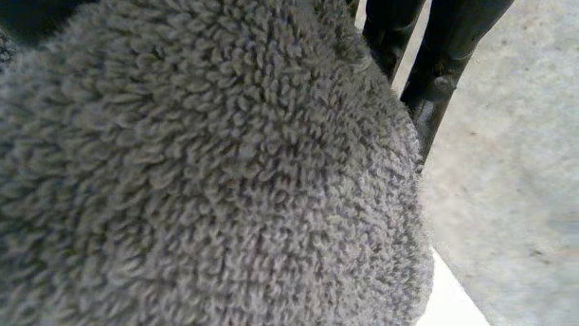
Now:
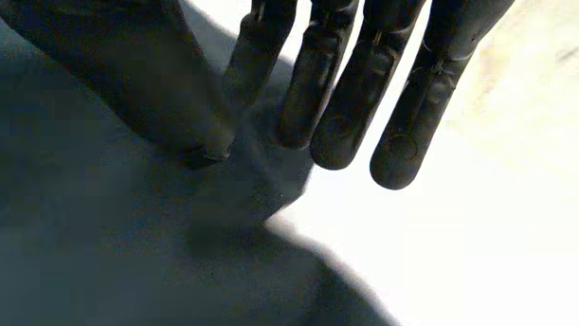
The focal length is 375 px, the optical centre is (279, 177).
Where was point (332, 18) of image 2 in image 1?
moved
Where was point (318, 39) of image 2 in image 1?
moved
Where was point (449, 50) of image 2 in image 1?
on the gripper
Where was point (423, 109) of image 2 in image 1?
moved
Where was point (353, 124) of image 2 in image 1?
moved
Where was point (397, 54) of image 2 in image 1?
on the gripper
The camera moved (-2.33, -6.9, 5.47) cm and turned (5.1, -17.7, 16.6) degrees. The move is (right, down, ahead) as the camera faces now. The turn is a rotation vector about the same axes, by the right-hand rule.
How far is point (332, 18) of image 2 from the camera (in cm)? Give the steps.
Same point in image 1: it moved, so can't triangulate
Depth by eye ≈ 13.3 cm
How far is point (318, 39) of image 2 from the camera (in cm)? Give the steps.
Same point in image 1: it moved, so can't triangulate
Depth by eye ≈ 13.4 cm
